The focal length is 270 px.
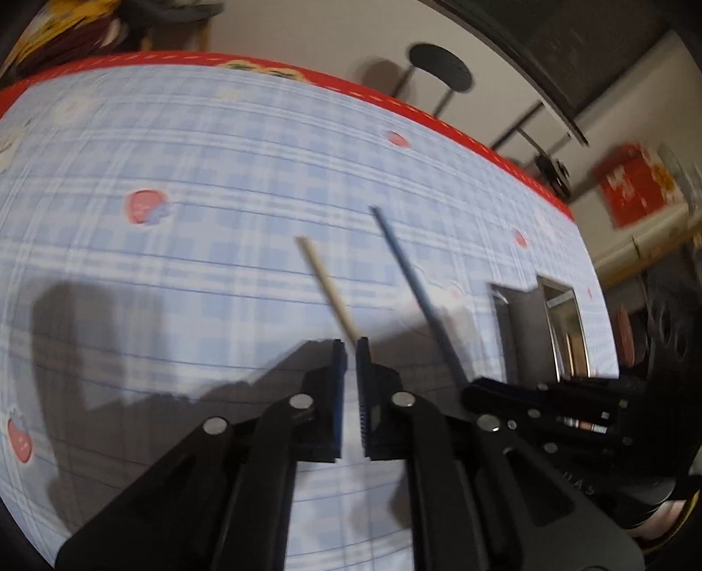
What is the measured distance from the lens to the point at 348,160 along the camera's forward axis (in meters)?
0.20

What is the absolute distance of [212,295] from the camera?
120 millimetres

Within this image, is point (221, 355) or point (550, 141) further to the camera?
point (550, 141)

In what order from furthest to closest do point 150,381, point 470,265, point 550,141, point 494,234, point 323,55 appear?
point 550,141 → point 323,55 → point 494,234 → point 470,265 → point 150,381

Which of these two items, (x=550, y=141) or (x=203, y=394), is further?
(x=550, y=141)

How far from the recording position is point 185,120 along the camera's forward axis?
148mm

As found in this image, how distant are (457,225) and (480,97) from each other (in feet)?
3.72

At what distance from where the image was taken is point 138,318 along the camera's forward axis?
0.10m

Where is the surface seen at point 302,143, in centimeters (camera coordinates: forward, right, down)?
(18.4, -3.6, -10.6)

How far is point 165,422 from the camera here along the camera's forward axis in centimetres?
8.8

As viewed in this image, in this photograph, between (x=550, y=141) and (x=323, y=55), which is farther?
(x=550, y=141)

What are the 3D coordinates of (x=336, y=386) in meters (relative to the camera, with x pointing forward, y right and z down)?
(0.089, -0.005, 0.034)

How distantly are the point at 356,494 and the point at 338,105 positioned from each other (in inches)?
12.05

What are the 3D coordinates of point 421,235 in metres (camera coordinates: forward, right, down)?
(0.197, 0.052, -0.037)

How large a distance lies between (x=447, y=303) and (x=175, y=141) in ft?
0.72

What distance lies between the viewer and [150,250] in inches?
4.41

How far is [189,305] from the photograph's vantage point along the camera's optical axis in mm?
113

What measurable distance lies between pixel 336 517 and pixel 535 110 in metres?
1.56

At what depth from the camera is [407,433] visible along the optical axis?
0.228 feet

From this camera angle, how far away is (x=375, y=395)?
83 mm

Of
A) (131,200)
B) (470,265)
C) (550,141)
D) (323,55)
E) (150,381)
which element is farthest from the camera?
(550,141)

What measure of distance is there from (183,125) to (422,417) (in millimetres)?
222

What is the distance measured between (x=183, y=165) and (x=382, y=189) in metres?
0.14
